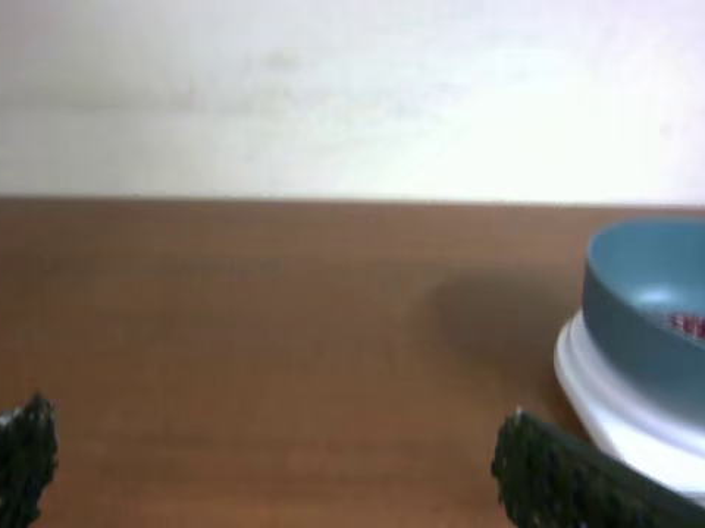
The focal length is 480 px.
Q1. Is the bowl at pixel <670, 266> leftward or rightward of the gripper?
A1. I'm going with right.

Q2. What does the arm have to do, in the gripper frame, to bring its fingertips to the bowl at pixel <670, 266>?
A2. It's 284 millimeters to the right, 81 millimeters down and 242 millimeters forward.

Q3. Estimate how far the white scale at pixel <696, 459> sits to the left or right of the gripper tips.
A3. Something like 232 millimeters to the right.

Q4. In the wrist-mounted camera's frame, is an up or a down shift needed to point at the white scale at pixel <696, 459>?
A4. Looks like down.

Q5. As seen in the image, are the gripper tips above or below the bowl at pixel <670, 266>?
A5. In the image, the gripper tips are below the bowl at pixel <670, 266>.

